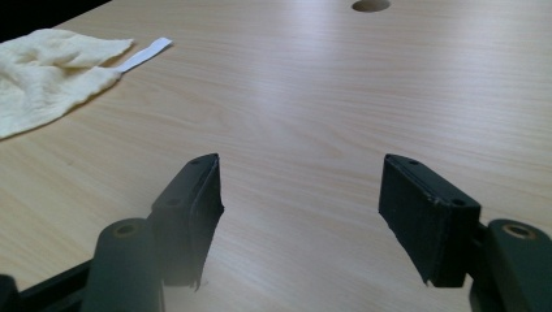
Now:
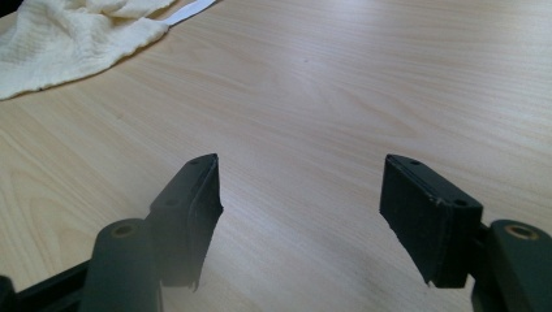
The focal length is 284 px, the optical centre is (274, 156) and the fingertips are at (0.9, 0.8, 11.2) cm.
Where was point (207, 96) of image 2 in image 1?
[156, 136]
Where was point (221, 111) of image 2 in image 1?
[170, 149]
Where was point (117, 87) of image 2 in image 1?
[69, 135]
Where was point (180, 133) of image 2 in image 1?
[130, 173]
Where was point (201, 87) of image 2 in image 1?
[150, 129]
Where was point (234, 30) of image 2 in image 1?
[183, 73]
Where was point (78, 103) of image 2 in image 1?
[28, 153]
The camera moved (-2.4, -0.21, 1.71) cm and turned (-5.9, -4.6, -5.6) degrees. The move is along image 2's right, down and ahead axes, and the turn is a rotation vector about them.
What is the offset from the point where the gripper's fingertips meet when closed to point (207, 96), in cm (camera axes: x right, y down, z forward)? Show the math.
Same point in image 1: (156, 136)
Lens distortion: small
Corrected for the turn = (156, 136) rotated by (5.9, 4.6, 5.6) degrees = (184, 97)
Shift in x = 184 - 207 = -23 px
Pixels from centre = 184 - 274 = -90 px
Depth = (focal length * move right - pixels from centre * move ahead) / shift = (284 * (-2.4) - (-90) * 1.71) / (-23) = (-681.6 - (-153.9)) / (-23) = -527.7 / (-23) = 22.9 cm
Right of the camera = (x - centre x) * depth / focal length = (207 - 274) * 22.9 / 284 = -5.4 cm
Down from the camera = (y - centre y) * depth / focal length = (96 - 156) * 22.9 / 284 = -4.8 cm
From the fingertips = (right, down, depth) - fingertips = (-5.4, -4.8, 22.9) - (0.9, 0.8, 11.2) = (-6.3, -5.6, 11.7) cm
Is that point where the fingertips would close? no
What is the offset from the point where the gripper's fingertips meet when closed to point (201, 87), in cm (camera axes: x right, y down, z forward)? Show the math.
Same point in image 1: (150, 129)
Lens distortion: small
Corrected for the turn = (150, 129) rotated by (5.9, 4.6, 5.6) degrees = (179, 90)
Shift in x = 179 - 201 = -22 px
Pixels from centre = 179 - 274 = -95 px
Depth = (focal length * move right - pixels from centre * move ahead) / shift = (284 * (-2.4) - (-95) * 1.71) / (-22) = (-681.6 - (-162.45)) / (-22) = -519.15 / (-22) = 23.6 cm
Right of the camera = (x - centre x) * depth / focal length = (201 - 274) * 23.6 / 284 = -6.1 cm
Down from the camera = (y - centre y) * depth / focal length = (87 - 156) * 23.6 / 284 = -5.7 cm
From the fingertips = (right, down, depth) - fingertips = (-6.1, -5.7, 23.6) - (0.9, 0.8, 11.2) = (-7.0, -6.5, 12.4) cm
Is that point where the fingertips would close? no
